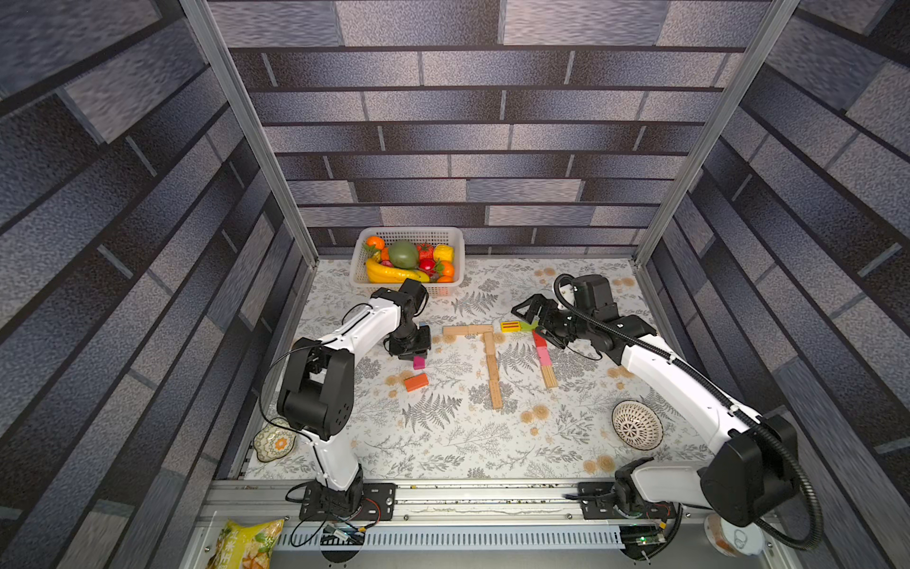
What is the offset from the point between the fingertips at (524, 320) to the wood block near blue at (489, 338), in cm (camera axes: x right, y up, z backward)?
-6.6, -7.2, -19.9
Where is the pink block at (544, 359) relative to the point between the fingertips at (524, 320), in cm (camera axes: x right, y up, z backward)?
8.7, -12.4, -15.5
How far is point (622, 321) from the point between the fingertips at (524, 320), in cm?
25.7
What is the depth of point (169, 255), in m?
0.652
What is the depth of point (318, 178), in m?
1.030
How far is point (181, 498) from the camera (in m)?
0.692
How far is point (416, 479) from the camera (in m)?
0.788
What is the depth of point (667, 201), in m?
1.068
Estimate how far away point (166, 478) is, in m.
0.655
